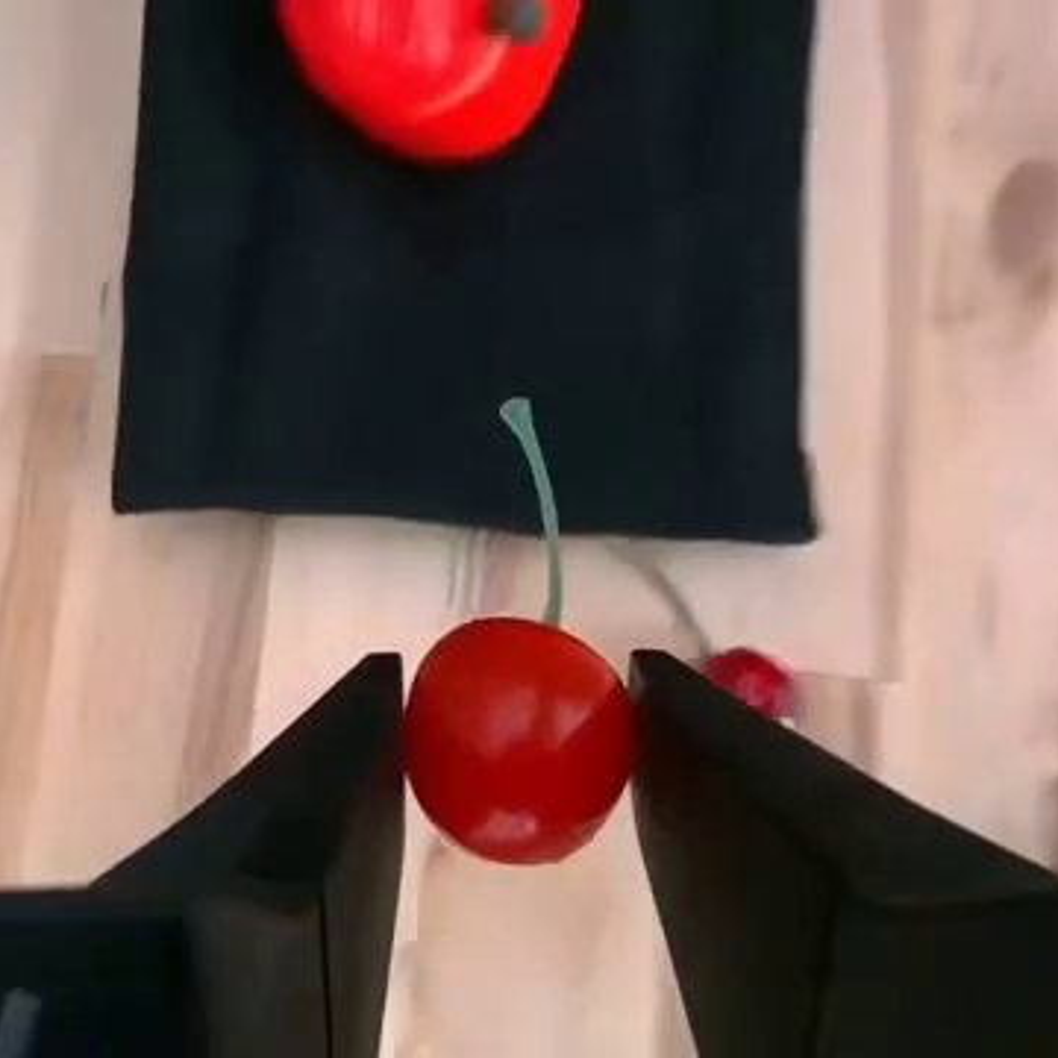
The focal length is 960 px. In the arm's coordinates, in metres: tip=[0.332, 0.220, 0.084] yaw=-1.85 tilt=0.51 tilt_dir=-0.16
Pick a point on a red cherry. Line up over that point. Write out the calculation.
Red cherry: pixel (518, 742)
Going straight down, the gripper lands at: (528, 695)
Gap right in the image ≈ -0.001 m
Gap up in the image ≈ -0.004 m
Image right, in the arm's axes = (cos(yaw), sin(yaw)) = (cos(-1.85), sin(-1.85)) = (-0.276, -0.961)
Image up, in the arm's axes = (-sin(yaw), cos(yaw)) = (0.961, -0.276)
Move = gap right * image right + gap up * image up = -0.001 * (-0.276, -0.961) + (-0.004) * (0.961, -0.276) = (-0.004, 0.002) m
New position = tip + move = (0.332, 0.220) + (-0.004, 0.002) = (0.328, 0.222) m
Length of the move = sqrt((-0.004)^2 + 0.002^2) = 0.004 m
Lined up to begin with (within 0.02 m)? 0.004 < 0.02, so yes
